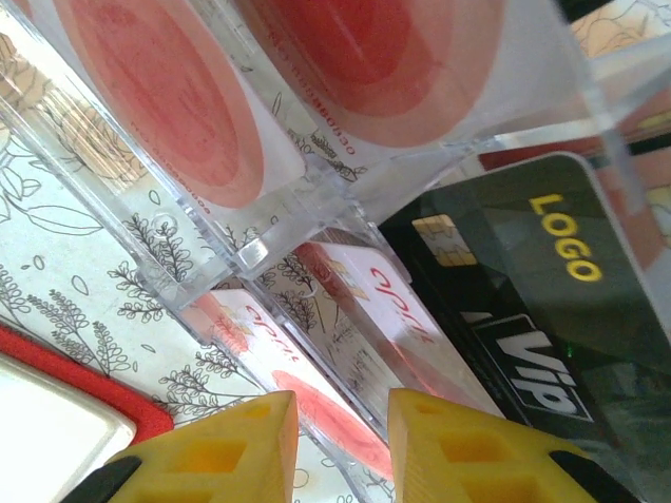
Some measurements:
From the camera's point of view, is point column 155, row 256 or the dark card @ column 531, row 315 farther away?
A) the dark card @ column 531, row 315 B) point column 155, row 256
B
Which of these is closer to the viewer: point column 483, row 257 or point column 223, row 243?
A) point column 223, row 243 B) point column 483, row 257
B
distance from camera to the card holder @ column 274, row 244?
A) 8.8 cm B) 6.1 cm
A
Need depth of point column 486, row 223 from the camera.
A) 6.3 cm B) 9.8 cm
A
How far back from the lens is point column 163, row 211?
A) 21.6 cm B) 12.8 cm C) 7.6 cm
B
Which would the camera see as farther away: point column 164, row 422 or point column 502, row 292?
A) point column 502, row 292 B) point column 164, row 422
B
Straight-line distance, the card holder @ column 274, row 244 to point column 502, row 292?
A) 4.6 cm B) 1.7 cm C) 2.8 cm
A
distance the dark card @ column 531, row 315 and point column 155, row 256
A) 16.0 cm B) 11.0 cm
B
